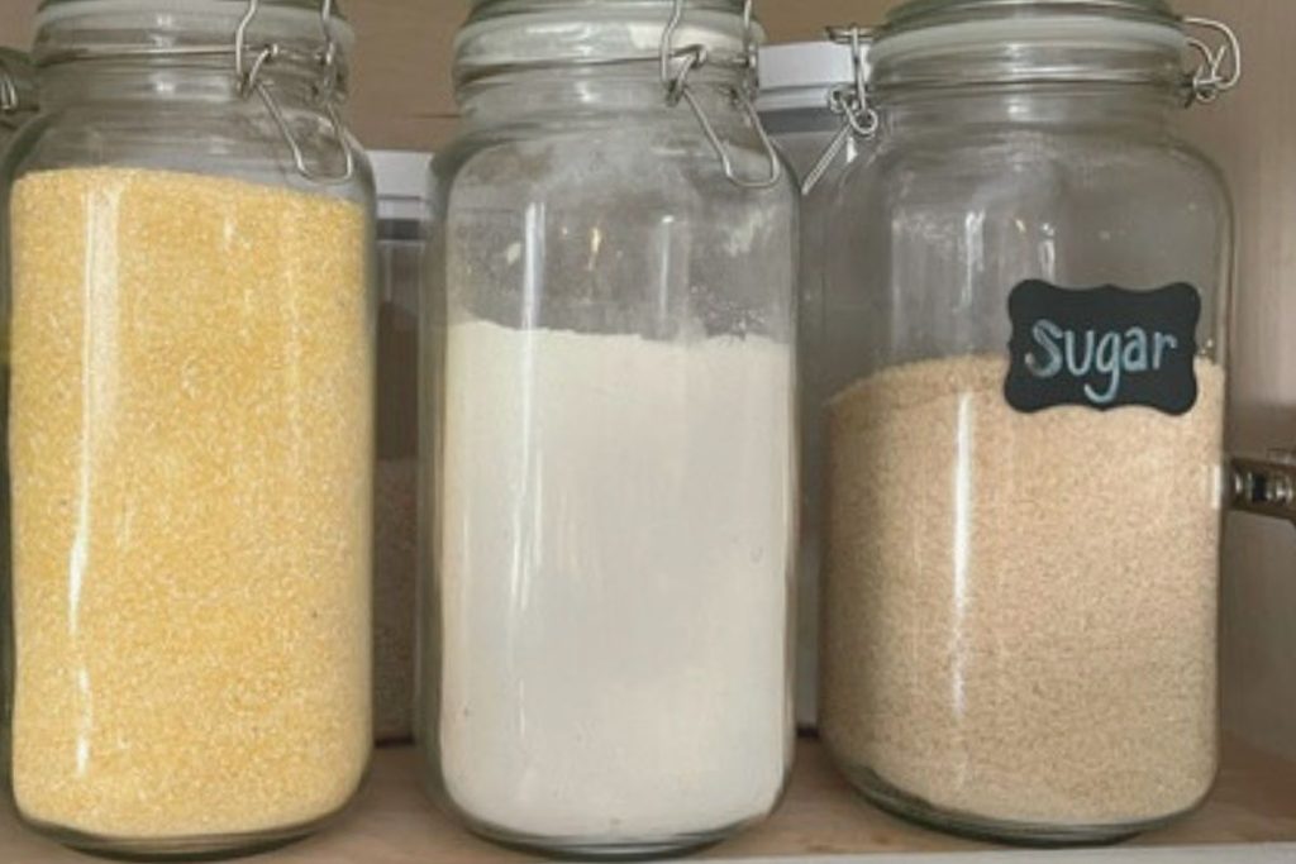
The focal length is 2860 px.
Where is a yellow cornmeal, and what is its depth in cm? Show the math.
Location: (191, 505)
Endpoints: (185, 173), (191, 838)
Apparent size = sqrt((191 - 185)^2 + (838 - 173)^2) = 665 px
Real size: about 18.1 cm
Depth = focal length * real size / apparent size = 2860 * 18.1 / 665 = 77.8 cm
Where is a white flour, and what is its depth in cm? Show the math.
Location: (615, 583)
Endpoints: (611, 840), (615, 338)
Apparent size = sqrt((615 - 611)^2 + (840 - 338)^2) = 502 px
Real size: about 14.0 cm
Depth = focal length * real size / apparent size = 2860 * 14.0 / 502 = 79.8 cm
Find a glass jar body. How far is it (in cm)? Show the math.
Location: (1013, 500)
Endpoints: (1023, 838), (1028, 91)
Apparent size = sqrt((1028 - 1023)^2 + (838 - 91)^2) = 747 px
Real size: about 21.9 cm
Depth = focal length * real size / apparent size = 2860 * 21.9 / 747 = 83.8 cm
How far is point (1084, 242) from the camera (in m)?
0.840
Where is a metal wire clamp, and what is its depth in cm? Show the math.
Location: (847, 104)
Endpoints: (808, 195), (863, 28)
Apparent size = sqrt((863 - 808)^2 + (195 - 28)^2) = 176 px
Real size: about 5.5 cm
Depth = focal length * real size / apparent size = 2860 * 5.5 / 176 = 89.4 cm
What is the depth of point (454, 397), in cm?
81.3
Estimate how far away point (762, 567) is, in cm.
81.5
